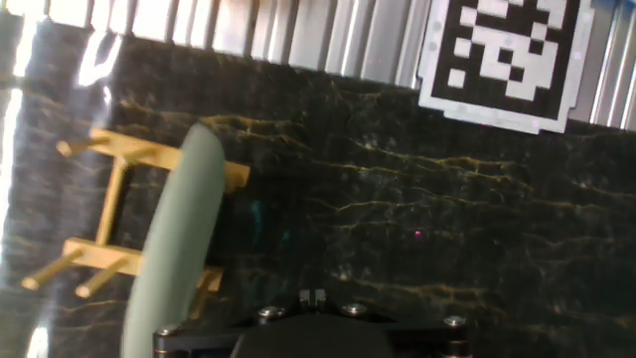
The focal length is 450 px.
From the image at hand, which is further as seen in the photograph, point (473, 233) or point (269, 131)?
point (473, 233)

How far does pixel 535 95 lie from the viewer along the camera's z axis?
1.685 ft

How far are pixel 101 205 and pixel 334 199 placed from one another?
24.5 centimetres

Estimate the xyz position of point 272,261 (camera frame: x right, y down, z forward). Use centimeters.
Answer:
(-5.3, 9.5, 49.7)

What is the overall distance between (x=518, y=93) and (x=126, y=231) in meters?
0.46

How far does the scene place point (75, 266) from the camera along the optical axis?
472 millimetres

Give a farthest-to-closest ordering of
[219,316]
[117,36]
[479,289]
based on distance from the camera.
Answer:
[479,289], [219,316], [117,36]

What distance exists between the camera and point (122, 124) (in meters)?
0.47

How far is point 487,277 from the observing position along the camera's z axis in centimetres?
52.8

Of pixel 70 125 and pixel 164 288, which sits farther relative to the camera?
pixel 70 125

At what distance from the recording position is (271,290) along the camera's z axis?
0.50m

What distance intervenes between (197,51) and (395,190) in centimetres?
26.2

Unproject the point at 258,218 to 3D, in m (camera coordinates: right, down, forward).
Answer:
(-0.068, 0.048, 0.492)

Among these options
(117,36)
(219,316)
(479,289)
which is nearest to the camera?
(117,36)

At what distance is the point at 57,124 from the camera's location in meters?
0.46

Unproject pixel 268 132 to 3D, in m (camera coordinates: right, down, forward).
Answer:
(-0.057, -0.046, 0.487)

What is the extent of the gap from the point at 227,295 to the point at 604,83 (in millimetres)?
498

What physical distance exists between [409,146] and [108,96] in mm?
325

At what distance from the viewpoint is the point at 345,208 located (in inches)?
19.79

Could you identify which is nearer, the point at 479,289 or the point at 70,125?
the point at 70,125

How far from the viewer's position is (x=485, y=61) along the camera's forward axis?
19.84 inches

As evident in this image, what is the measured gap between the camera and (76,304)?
475mm

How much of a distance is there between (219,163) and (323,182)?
0.548 ft
